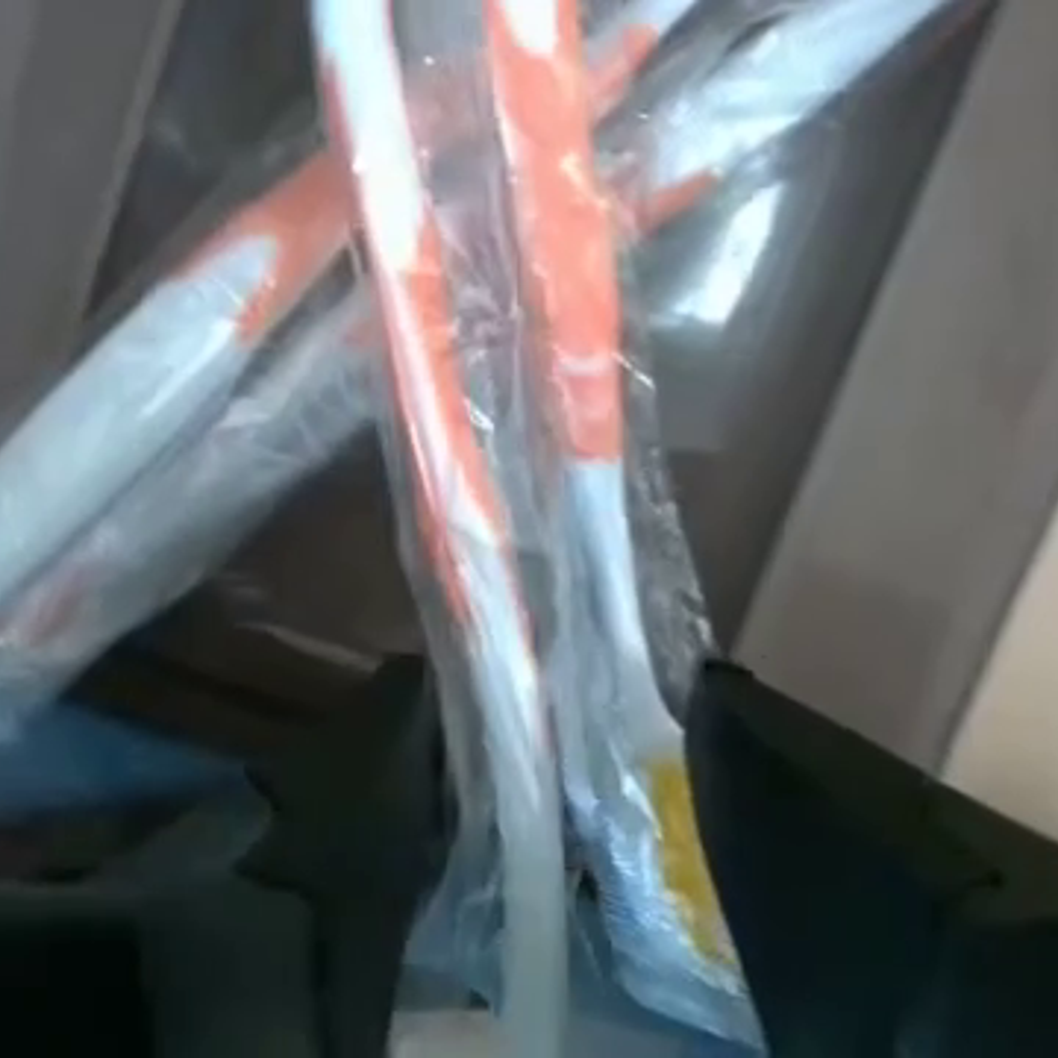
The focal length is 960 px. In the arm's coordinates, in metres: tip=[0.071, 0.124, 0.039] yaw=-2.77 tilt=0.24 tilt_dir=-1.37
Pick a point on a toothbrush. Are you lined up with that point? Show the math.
Toothbrush: at (348, 60)
Going straight down, the gripper lands at: (564, 697)
Error right in the picture ≈ -0.024 m
Error up in the picture ≈ 0.071 m
Picture right, in the arm's axes = (cos(yaw), sin(yaw)) = (cos(-2.77), sin(-2.77)) = (-0.932, -0.363)
Picture up, in the arm's axes = (-sin(yaw), cos(yaw)) = (0.363, -0.932)
Move = error right × picture right + error up × picture up = -0.024 × (-0.932, -0.363) + 0.071 × (0.363, -0.932) = (0.048, -0.057) m
Goal = tip + move = (0.071, 0.124) + (0.048, -0.057) = (0.119, 0.067) m
Distance to move = √(0.048² + (-0.057)²) = 0.075 m
Lined up (within 0.02 m)? 0.075 ≥ 0.02, so no
